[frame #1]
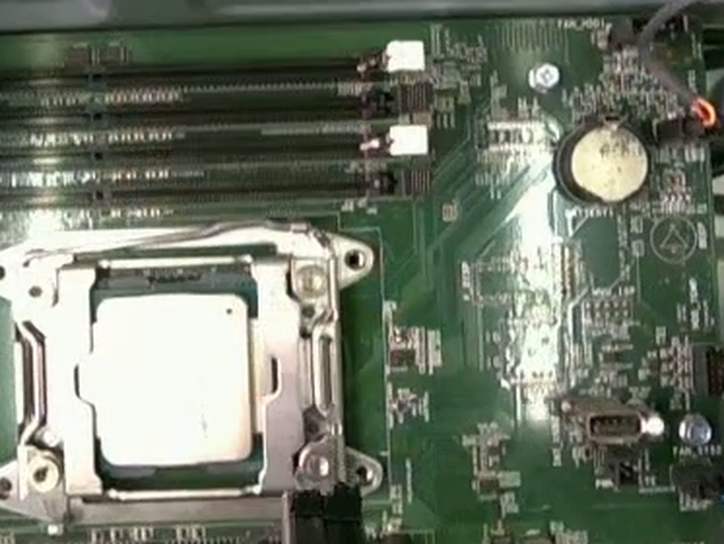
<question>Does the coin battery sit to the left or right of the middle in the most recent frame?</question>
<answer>Right</answer>
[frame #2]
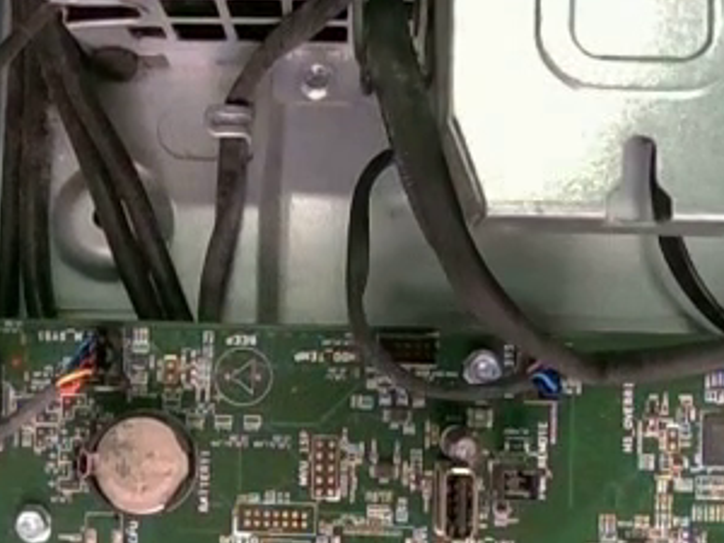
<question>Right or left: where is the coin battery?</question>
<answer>Left</answer>
